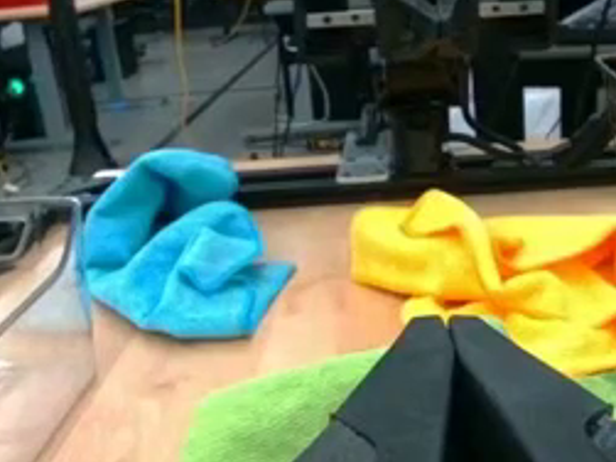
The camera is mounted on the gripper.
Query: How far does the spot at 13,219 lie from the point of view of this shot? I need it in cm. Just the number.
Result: 74
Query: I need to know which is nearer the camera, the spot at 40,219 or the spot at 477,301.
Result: spot at 477,301
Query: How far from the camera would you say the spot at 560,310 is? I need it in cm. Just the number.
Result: 47
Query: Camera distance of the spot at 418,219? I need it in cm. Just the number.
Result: 56
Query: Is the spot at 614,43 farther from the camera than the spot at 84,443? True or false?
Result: true
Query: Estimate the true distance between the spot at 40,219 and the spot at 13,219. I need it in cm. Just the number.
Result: 3
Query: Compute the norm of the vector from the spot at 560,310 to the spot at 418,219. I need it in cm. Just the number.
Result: 13
